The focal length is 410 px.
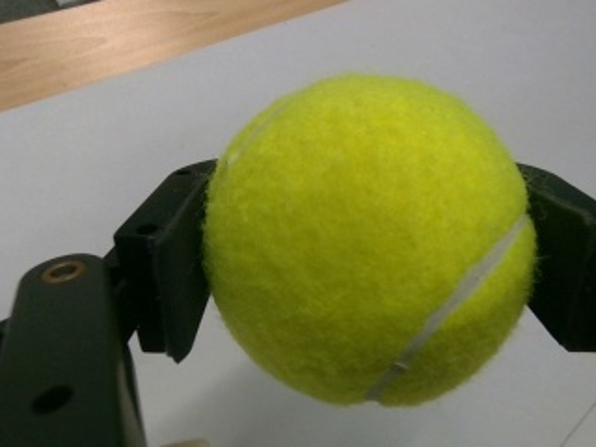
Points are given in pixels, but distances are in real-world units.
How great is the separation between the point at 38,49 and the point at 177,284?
290 millimetres

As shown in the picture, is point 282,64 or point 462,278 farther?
point 282,64

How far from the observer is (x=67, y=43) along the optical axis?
29.5 cm

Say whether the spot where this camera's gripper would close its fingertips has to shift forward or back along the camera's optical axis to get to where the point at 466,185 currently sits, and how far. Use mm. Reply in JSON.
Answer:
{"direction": "back", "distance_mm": 35}

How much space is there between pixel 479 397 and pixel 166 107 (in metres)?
0.23

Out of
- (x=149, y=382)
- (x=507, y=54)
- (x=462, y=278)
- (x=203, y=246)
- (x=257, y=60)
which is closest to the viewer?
(x=462, y=278)

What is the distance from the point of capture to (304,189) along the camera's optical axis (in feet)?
0.24

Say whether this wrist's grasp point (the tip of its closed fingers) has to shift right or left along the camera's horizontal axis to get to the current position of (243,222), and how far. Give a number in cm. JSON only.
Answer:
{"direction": "left", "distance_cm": 2.4}

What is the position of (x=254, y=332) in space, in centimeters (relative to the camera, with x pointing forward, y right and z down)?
(8.3, -0.9, 2.2)

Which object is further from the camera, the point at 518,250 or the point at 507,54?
the point at 507,54

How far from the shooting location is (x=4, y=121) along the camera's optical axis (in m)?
0.23

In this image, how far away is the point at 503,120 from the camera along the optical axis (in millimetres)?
269

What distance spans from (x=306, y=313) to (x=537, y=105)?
289 mm

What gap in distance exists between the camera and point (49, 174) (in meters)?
0.22

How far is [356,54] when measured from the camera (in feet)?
0.94

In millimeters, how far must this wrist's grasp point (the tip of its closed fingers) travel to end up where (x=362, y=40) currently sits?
233

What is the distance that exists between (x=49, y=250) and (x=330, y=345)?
174mm

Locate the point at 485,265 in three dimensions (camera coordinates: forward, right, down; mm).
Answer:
(72, 35, 8)

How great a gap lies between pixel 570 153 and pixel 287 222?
270 mm

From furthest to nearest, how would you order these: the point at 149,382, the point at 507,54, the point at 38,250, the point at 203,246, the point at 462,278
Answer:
the point at 507,54
the point at 38,250
the point at 149,382
the point at 203,246
the point at 462,278

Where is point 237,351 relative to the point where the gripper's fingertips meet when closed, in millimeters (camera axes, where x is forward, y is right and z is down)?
(76, -40, 62)

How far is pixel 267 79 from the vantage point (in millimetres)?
267

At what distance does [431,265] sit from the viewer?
0.07 m

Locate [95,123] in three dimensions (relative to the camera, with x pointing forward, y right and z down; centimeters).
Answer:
(23.7, -11.3, -5.6)

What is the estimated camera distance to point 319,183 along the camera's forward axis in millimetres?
72

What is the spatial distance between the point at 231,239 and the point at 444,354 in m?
0.05

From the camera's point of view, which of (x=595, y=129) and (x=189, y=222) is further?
(x=595, y=129)
